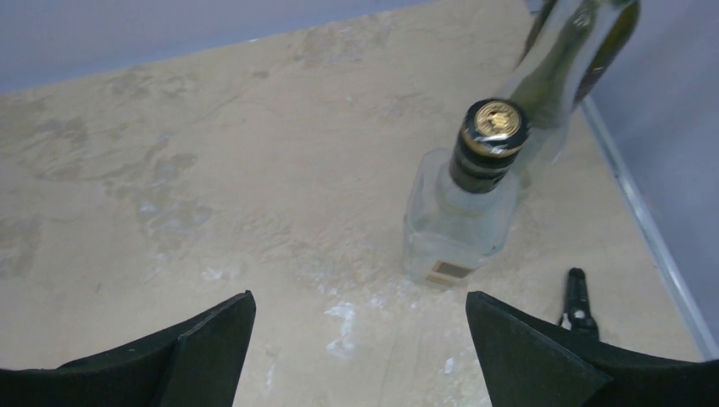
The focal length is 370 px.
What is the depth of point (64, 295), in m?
0.434
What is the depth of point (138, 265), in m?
0.441
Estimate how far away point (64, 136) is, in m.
0.515
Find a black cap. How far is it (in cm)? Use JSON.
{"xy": [493, 135], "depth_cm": 15.7}
